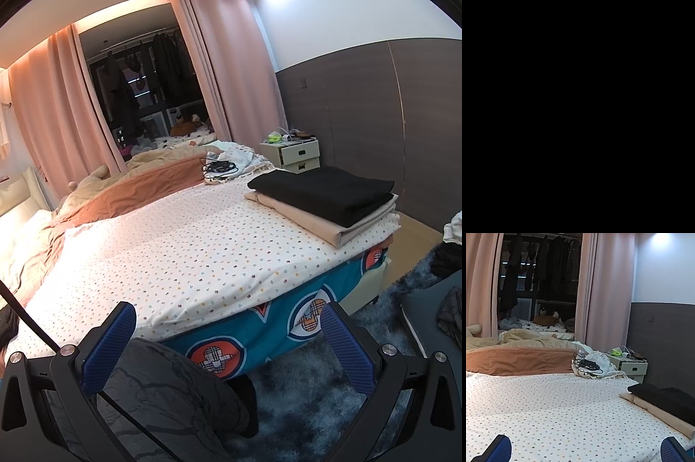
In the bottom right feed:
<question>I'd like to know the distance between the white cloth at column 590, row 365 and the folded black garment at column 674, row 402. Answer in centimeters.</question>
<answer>66.2 cm</answer>
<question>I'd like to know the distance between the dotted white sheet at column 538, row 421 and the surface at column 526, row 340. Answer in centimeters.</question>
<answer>82.0 cm</answer>
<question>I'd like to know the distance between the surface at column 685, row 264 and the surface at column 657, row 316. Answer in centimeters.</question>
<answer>68.8 cm</answer>
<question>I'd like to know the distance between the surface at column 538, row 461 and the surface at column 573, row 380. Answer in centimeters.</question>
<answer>67.0 cm</answer>
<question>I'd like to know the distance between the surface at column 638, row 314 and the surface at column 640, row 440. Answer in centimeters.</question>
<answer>193.5 cm</answer>
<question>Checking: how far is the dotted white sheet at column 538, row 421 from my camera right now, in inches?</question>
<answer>22.2 in</answer>
